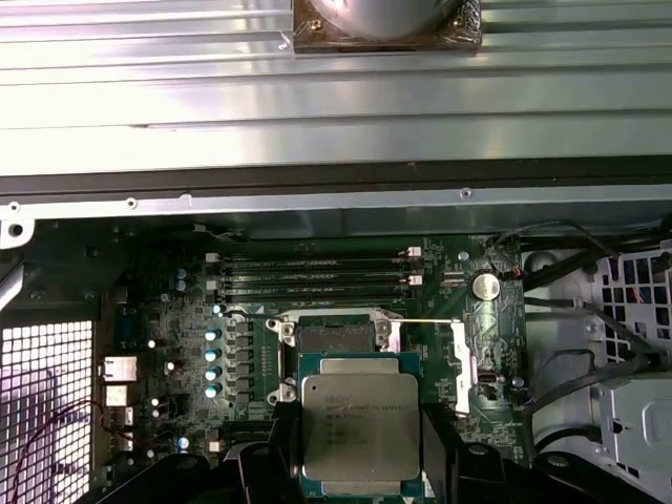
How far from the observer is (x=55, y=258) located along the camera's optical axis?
20.8cm

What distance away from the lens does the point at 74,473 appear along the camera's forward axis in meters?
0.256

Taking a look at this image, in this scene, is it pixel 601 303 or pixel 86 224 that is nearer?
pixel 86 224

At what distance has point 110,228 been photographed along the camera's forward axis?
24.9cm

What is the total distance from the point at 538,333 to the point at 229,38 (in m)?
0.354

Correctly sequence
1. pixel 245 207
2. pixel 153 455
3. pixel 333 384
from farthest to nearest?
1. pixel 153 455
2. pixel 245 207
3. pixel 333 384

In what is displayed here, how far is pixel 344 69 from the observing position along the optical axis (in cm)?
35.0

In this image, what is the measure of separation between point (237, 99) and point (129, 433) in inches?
10.78

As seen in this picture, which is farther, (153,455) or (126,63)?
(126,63)

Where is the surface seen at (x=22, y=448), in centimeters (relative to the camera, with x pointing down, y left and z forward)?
(10.1, 16.6, 21.7)

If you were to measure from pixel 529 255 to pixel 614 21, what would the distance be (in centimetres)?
21.8

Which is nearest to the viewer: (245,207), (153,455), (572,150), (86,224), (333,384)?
(333,384)

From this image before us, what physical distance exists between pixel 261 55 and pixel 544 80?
0.788ft

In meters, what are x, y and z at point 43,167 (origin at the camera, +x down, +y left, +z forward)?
(-0.077, 0.248, 0.348)

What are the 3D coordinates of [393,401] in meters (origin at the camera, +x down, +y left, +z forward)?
(0.051, -0.020, 0.148)

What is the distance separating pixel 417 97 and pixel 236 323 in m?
0.235

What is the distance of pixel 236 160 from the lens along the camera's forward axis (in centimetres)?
34.5

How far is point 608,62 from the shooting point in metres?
0.347

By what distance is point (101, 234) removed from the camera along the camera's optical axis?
24.2 centimetres

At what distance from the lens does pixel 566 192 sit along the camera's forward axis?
0.168 meters

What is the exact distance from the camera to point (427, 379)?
308mm

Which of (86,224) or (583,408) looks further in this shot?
(583,408)

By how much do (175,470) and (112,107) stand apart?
1.150ft
